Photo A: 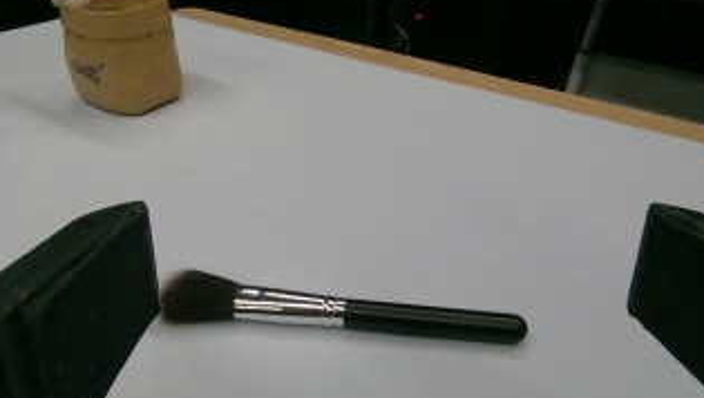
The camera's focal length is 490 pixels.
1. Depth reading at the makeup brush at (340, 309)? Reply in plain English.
About 196mm.
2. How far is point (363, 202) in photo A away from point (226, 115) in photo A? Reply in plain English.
My estimate is 149mm.
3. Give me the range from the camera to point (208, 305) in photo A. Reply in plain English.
196mm or so.
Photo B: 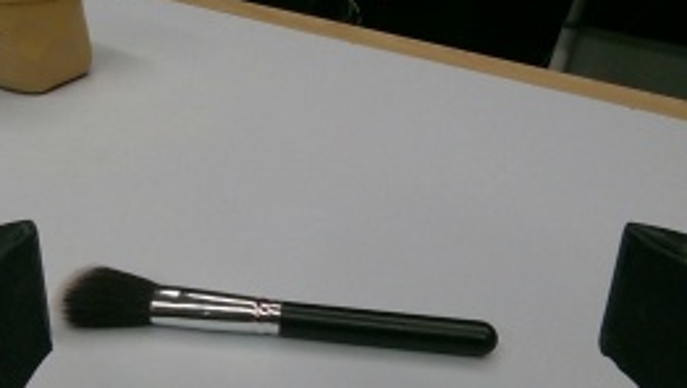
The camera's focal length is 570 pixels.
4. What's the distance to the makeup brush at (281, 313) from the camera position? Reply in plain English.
Somewhere near 193mm.
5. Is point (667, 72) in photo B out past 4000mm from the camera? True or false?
False.
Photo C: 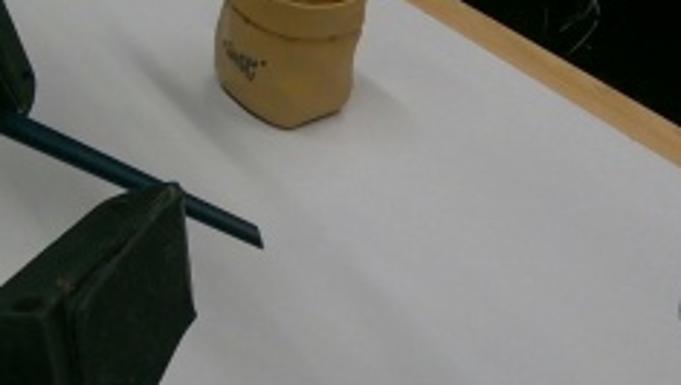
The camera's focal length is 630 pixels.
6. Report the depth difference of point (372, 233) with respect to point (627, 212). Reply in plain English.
Approximately -46mm.
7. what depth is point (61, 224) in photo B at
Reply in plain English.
Its depth is about 239mm.
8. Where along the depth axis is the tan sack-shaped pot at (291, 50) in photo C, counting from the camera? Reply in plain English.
I'd estimate 330mm.
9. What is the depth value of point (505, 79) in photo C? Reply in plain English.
Approximately 452mm.
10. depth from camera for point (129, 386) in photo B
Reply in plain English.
Maybe 175mm.
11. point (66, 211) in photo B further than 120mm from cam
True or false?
True.
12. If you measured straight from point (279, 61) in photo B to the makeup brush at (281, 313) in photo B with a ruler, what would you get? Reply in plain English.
roughly 263mm
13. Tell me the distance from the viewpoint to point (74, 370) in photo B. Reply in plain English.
Estimated at 177mm.
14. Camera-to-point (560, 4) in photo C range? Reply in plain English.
Close to 1768mm.
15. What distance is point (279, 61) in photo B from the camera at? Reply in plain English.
Point (279, 61) in photo B sits about 416mm away.
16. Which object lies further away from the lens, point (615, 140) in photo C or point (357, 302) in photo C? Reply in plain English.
Looks like point (615, 140) in photo C.
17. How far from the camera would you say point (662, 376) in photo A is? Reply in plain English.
I'd say 189mm.
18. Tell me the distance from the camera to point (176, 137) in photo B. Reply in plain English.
312mm or so.
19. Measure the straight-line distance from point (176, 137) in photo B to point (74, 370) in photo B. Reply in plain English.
The distance is about 163mm.
